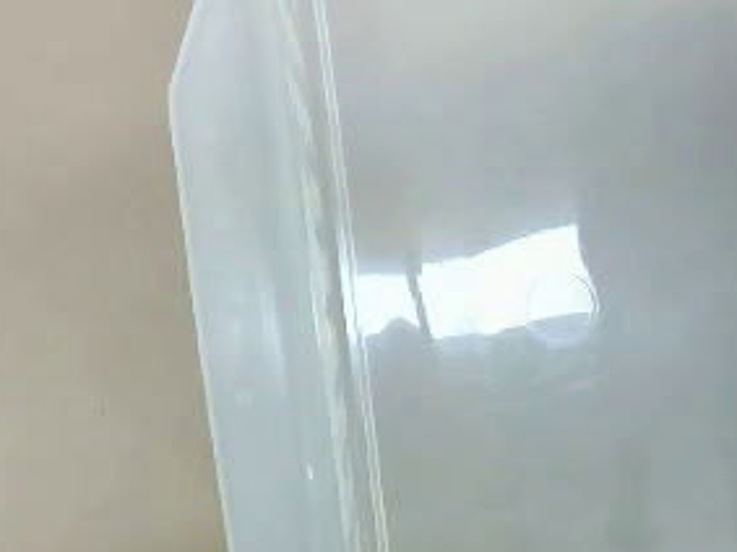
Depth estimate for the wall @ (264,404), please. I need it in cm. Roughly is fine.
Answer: 11cm
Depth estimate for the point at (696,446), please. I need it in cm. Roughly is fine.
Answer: 20cm
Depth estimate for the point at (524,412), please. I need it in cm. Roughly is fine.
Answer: 20cm
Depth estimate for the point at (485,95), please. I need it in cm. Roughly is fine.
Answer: 20cm
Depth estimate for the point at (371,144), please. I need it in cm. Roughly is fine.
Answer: 20cm
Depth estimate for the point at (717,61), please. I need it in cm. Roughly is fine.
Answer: 20cm
